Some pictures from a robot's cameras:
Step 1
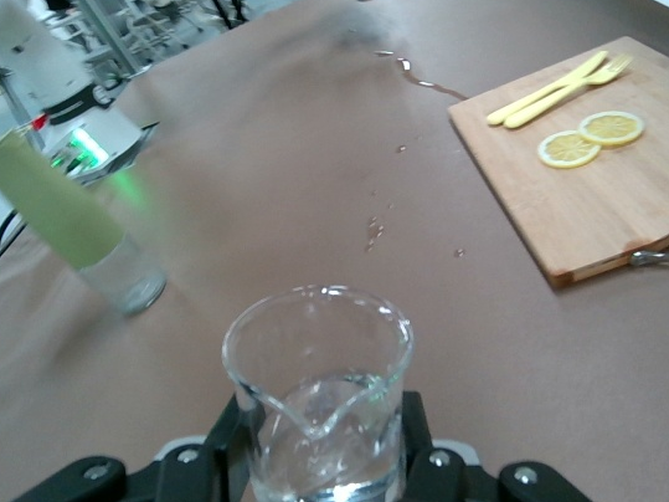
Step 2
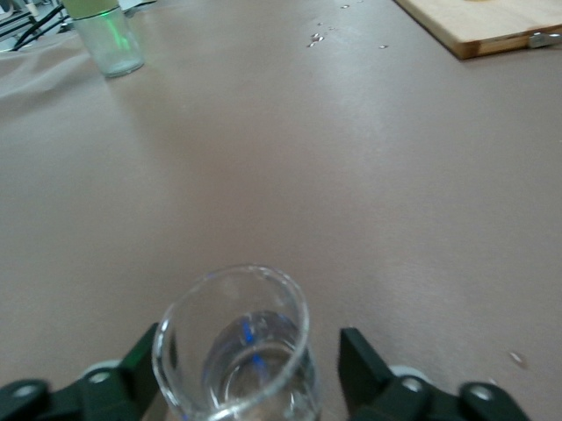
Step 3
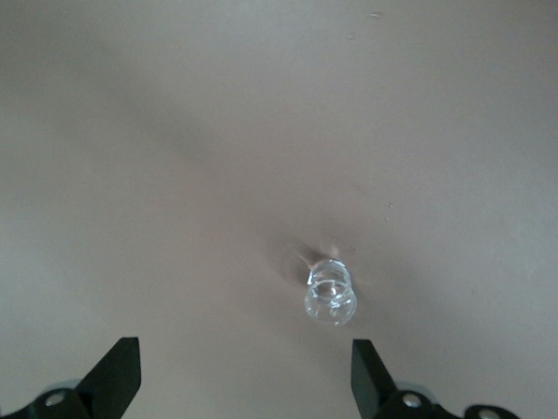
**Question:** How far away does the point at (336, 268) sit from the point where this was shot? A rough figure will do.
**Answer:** Approximately 39 cm.

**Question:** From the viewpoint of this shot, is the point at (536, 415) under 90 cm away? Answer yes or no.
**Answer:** Yes.

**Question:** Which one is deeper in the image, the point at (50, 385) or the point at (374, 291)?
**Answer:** The point at (50, 385).

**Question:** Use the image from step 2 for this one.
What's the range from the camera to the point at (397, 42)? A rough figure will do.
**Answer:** Approximately 40 cm.

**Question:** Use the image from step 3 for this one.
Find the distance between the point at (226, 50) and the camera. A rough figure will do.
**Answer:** Approximately 36 cm.

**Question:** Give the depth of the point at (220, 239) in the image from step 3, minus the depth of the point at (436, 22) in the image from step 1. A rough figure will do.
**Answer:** -49 cm.

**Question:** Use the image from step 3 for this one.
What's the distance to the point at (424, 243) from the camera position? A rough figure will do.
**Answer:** Approximately 38 cm.

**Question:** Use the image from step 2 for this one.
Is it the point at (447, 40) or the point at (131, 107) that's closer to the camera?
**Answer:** The point at (447, 40).

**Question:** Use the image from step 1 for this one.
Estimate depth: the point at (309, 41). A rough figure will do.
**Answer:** Approximately 113 cm.

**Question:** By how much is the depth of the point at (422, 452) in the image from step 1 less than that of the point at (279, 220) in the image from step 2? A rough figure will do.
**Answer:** 10 cm.

